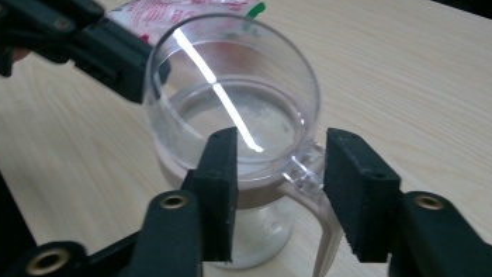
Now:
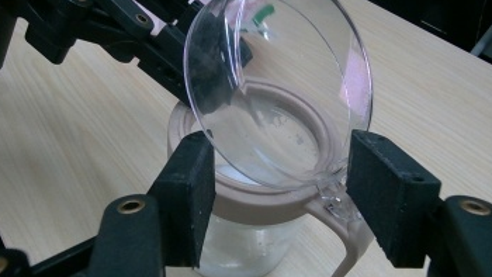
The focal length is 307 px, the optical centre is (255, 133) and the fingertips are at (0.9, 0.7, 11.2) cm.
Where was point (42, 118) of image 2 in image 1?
[64, 138]
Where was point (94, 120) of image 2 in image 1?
[109, 134]
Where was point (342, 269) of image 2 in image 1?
[322, 247]
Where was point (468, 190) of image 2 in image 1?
[481, 159]
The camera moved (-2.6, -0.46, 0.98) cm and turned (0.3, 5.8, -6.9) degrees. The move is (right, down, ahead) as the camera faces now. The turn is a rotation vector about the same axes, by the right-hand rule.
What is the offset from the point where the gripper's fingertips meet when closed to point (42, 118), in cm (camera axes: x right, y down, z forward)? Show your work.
Same point in image 1: (64, 138)
Lens distortion: small
Without the rotation = (64, 138) rotated by (-0.3, -5.8, 6.9) degrees = (19, 113)
Parallax in x = 19 − 42 = -23 px
Pixels from centre = 19 − 255 = -236 px
Depth = (focal length × move right − pixels from centre × move ahead) / parallax = (307 × (-2.6) − (-236) × 0.98) / (-23) = (-798.2 − (-231.28)) / (-23) = -566.92 / (-23) = 24.6 cm
Right of the camera ≈ -17.2 cm
Down from the camera ≈ -1.2 cm
Offset = (right, down, depth) − fingertips = (-17.2, -1.2, 24.6) − (0.9, 0.7, 11.2) = (-18.1, -1.9, 13.4) cm
Between the fingers? no
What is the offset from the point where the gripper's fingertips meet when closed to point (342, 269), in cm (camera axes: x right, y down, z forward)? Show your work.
Same point in image 1: (322, 247)
Lens distortion: small
Without the rotation = (322, 247) rotated by (-0.3, -5.8, 6.9) degrees = (276, 252)
Parallax in x = 276 − 342 = -66 px
Pixels from centre = 276 − 255 = 21 px
Depth = (focal length × move right − pixels from centre × move ahead) / parallax = (307 × (-2.6) − 21 × 0.98) / (-66) = (-798.2 − 20.58) / (-66) = -818.78 / (-66) = 12.4 cm
Right of the camera = (x − centre x) × depth / focal length = (342 − 255) × 12.4 / 307 = 3.5 cm
Down from the camera = (y − centre y) × depth / focal length = (269 − 133) × 12.4 / 307 = 5.5 cm
Offset = (right, down, depth) − fingertips = (3.5, 5.5, 12.4) − (0.9, 0.7, 11.2) = (2.6, 4.8, 1.2) cm
Between the fingers? no
